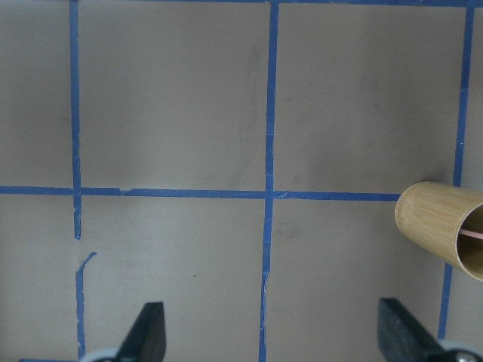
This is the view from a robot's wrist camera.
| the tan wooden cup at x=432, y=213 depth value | 14.2 inches. |
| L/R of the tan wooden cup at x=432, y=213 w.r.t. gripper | Right. |
